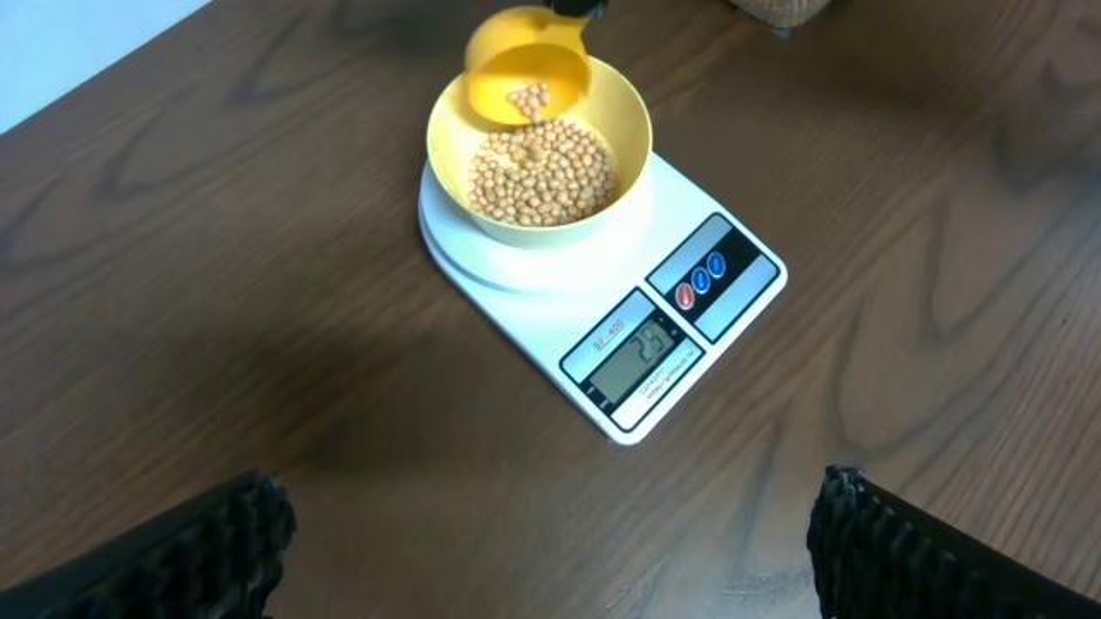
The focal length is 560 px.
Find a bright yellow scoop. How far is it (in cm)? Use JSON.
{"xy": [525, 49], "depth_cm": 27.1}
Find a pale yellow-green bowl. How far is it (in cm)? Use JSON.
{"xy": [613, 112], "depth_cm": 31.8}
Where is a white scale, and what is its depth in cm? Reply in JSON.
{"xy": [625, 308], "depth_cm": 32.3}
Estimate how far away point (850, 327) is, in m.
0.340
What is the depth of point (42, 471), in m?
0.310
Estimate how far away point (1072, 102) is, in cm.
40.6
